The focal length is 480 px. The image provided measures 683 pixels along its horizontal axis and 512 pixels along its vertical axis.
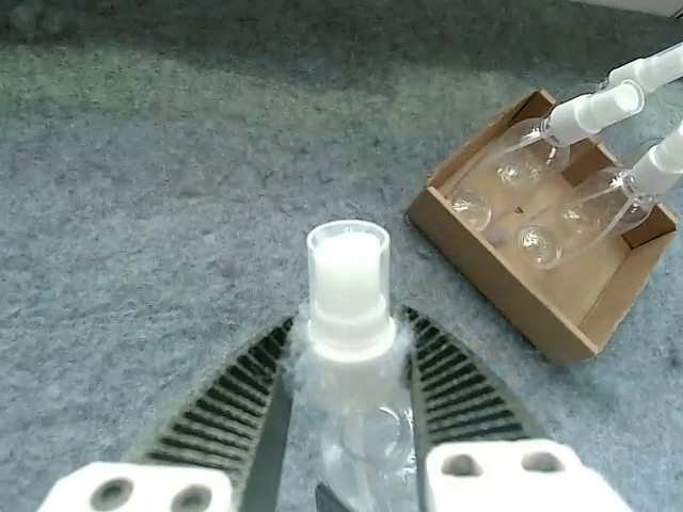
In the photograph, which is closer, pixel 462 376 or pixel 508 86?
pixel 462 376

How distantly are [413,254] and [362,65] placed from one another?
0.170 metres

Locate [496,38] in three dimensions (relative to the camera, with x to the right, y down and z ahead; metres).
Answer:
(0.148, -0.206, 0.462)

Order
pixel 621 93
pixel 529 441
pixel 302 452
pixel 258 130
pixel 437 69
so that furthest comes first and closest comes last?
pixel 437 69 > pixel 258 130 > pixel 302 452 > pixel 621 93 > pixel 529 441

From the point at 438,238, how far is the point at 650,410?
198mm

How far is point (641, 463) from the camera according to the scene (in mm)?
329

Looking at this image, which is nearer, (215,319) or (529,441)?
(529,441)

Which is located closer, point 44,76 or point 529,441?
point 529,441

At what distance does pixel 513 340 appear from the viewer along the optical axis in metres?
0.339

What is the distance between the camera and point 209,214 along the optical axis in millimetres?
311

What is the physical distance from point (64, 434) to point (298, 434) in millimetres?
120

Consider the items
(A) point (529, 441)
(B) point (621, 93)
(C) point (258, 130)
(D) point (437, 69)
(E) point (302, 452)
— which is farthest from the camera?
(D) point (437, 69)

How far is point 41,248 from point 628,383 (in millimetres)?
398

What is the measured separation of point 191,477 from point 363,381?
0.151 feet

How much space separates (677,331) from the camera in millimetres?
383

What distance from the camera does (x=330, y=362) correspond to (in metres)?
0.109

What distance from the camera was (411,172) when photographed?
0.371 meters

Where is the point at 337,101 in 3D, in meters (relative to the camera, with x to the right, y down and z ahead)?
(-0.003, -0.120, 0.378)

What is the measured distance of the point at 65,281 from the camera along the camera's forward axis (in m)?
0.271

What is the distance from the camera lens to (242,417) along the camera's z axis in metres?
0.092

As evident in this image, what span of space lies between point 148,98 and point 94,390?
19.4 centimetres

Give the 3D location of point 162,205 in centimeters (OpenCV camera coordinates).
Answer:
(-11.2, -3.1, 30.5)

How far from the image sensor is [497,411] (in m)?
0.088
